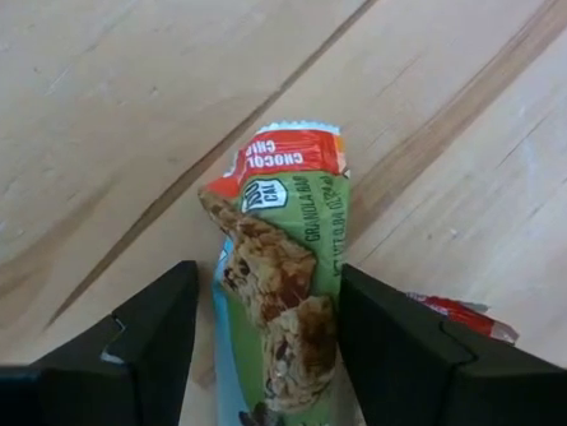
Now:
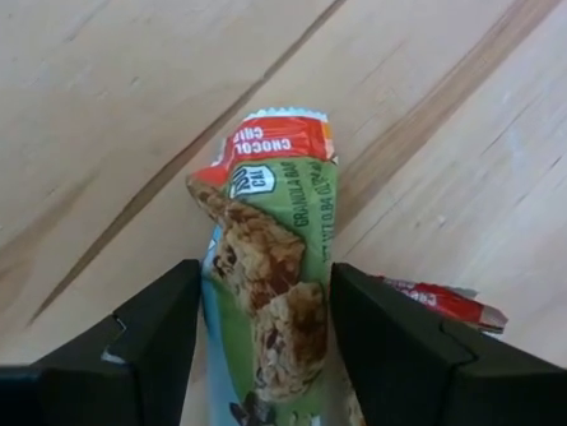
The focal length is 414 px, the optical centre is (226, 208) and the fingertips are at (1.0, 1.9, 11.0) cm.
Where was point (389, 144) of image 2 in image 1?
[404, 156]
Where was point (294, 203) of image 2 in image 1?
[306, 218]
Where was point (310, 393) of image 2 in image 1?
[318, 404]
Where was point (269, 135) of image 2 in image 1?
[281, 149]
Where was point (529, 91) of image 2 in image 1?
[545, 104]
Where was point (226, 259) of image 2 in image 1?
[238, 271]
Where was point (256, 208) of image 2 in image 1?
[268, 223]
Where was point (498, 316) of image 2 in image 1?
[509, 332]
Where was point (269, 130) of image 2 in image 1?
[281, 144]
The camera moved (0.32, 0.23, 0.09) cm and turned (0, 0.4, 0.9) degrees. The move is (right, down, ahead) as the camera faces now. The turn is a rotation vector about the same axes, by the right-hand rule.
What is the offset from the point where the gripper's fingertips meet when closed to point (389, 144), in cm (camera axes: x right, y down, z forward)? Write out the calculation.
Match in image 1: (404, 156)
Lens distortion: small
With the camera's turn undone = (404, 156) rotated by (0, -0.4, -0.9) degrees = (400, 153)
Disparity in x = 400 - 389 = 11 px
Pixels from centre = 400 - 226 = 174 px
Depth = (focal length * move right - pixels from centre * move ahead) / disparity = (414 * 0.32 - 174 * 0.09) / 11 = (132.48 - 15.66) / 11 = 116.82 / 11 = 10.6 cm
Right of the camera = (x - centre x) * depth / focal length = (389 - 226) * 10.6 / 414 = 4.2 cm
Down from the camera = (y - centre y) * depth / focal length = (144 - 208) * 10.6 / 414 = -1.6 cm
From the fingertips = (right, down, depth) - fingertips = (4.2, -1.6, 10.6) - (1.0, 1.9, 11.0) = (3.2, -3.5, -0.4) cm
Between the fingers? no
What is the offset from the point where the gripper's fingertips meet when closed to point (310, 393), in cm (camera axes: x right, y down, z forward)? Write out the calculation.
Match in image 1: (318, 404)
Lens distortion: small
With the camera's turn undone = (318, 404) rotated by (0, -0.4, -0.9) degrees = (318, 402)
Disparity in y = 402 - 393 = 9 px, too small to triangulate
Depth by eye ~ 9.7 cm
Right of the camera = (x - centre x) * depth / focal length = (310 - 226) * 9.7 / 414 = 2.0 cm
Down from the camera = (y - centre y) * depth / focal length = (393 - 208) * 9.7 / 414 = 4.3 cm
From the fingertips = (right, down, depth) - fingertips = (2.0, 4.3, 9.7) - (1.0, 1.9, 11.0) = (1.0, 2.4, -1.3) cm
Between the fingers? no
